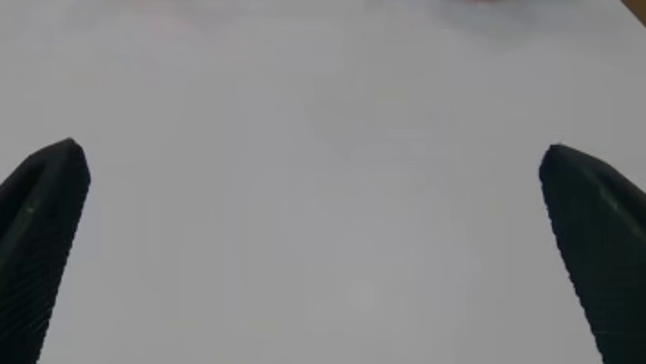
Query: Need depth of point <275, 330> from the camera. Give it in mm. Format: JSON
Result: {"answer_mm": 261}
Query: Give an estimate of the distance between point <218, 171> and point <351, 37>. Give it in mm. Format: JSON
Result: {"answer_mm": 177}
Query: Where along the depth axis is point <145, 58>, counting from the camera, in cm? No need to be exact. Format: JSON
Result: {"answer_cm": 41}
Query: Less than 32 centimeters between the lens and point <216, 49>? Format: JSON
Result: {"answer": false}
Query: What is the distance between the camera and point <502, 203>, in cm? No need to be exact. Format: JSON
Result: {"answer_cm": 33}
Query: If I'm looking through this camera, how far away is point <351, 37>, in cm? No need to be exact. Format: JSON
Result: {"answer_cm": 45}
